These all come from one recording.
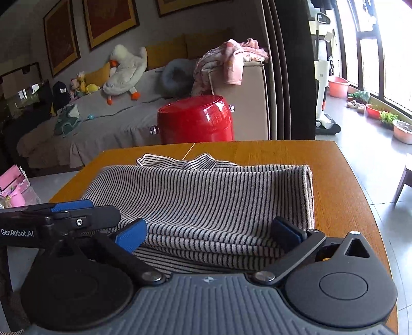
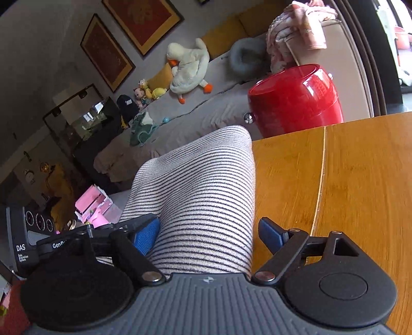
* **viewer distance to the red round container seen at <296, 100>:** 39.3 cm
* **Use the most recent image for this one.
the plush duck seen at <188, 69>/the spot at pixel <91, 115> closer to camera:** the plush duck seen at <188, 69>
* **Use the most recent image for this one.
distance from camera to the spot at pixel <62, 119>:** 228.5 cm
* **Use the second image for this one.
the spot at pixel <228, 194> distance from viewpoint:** 13.6 cm
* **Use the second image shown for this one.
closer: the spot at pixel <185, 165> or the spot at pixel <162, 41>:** the spot at pixel <185, 165>
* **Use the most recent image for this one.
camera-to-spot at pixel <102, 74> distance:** 225.8 cm
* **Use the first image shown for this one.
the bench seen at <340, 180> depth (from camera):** 21.1 cm
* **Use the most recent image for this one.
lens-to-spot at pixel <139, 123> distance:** 204.3 cm
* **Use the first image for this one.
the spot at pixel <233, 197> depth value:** 18.2 cm
